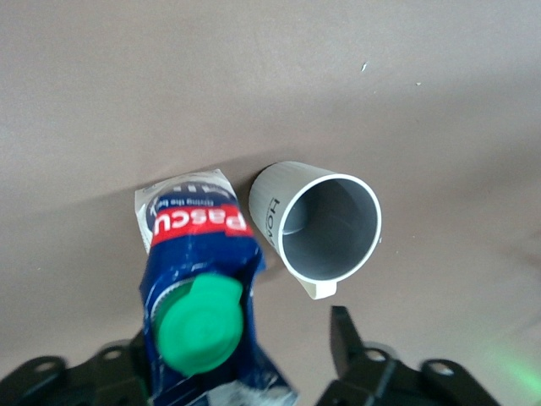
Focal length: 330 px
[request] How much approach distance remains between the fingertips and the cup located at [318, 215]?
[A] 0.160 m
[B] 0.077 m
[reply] [A] 0.160 m
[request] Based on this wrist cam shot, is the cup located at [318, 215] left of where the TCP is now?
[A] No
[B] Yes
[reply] [A] No
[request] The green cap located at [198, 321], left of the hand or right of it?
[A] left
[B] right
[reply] [A] left
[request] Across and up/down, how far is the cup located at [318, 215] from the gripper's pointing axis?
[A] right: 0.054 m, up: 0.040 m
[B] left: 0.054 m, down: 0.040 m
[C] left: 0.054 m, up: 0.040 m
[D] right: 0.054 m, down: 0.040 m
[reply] [A] right: 0.054 m, up: 0.040 m
